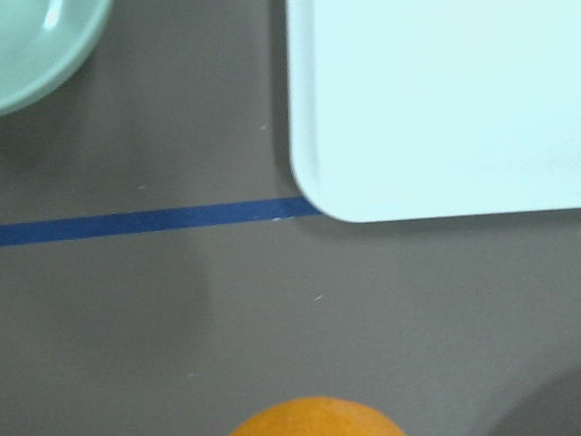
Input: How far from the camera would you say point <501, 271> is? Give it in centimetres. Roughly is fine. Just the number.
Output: 28
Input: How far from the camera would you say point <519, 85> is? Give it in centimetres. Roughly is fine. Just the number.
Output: 28
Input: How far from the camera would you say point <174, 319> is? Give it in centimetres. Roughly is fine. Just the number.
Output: 25
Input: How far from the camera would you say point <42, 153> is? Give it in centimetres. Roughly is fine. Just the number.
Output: 24
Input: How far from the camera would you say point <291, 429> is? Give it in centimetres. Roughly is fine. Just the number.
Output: 14
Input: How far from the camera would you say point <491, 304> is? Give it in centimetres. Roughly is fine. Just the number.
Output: 28
